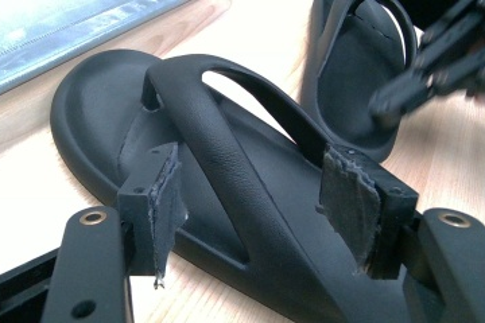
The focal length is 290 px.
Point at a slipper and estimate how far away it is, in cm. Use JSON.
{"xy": [135, 104], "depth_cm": 19.9}
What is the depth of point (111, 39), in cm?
24.6
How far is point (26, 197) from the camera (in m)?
0.17
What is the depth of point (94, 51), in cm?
23.5
